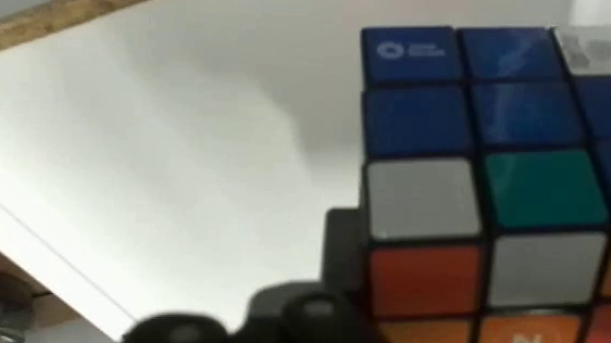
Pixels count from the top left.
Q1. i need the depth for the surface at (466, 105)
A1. 5.9 in

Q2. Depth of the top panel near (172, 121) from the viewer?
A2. 9.1 in

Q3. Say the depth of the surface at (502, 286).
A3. 5.3 in

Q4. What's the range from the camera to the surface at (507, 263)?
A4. 5.1 in

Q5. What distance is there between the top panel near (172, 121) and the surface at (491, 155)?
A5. 4.5 in

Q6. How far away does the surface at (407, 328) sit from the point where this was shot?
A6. 5.5 in

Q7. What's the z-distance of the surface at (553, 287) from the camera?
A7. 5.3 in

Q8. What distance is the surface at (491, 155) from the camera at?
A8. 5.5 in

